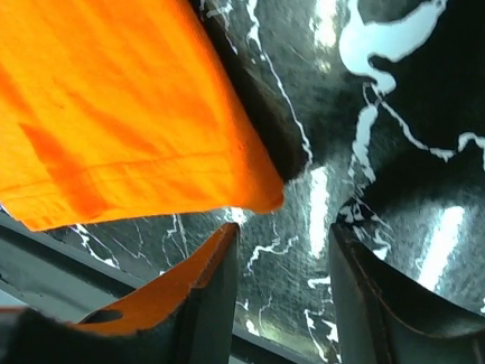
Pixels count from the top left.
The side offset from the fingertips to the orange cloth seen at (80, 91) works out to 7.3 cm to the left.
The gripper's remaining advance to be level with the orange cloth seen at (80, 91) is 4.4 cm.
